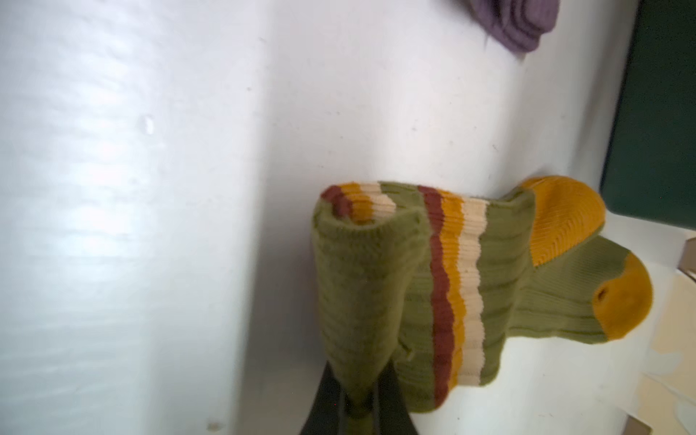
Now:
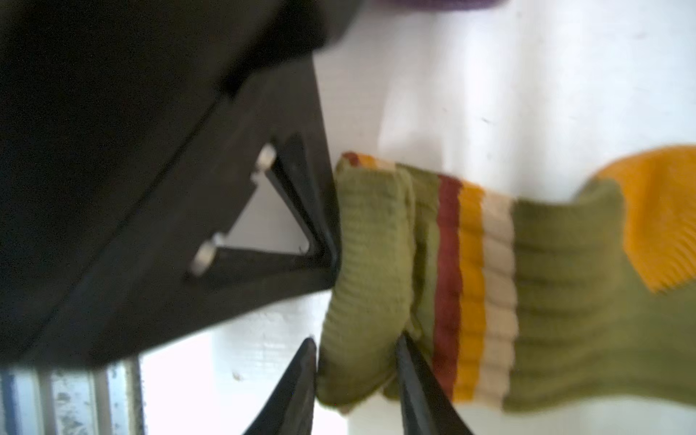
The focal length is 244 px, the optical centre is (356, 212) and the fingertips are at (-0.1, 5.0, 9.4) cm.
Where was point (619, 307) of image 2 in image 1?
[523, 279]
